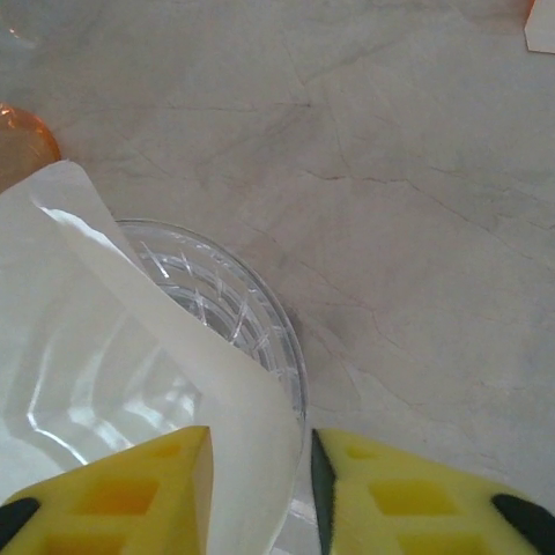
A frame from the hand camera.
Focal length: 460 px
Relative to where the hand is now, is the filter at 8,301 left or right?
left
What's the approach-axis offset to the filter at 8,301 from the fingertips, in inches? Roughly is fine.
2 in
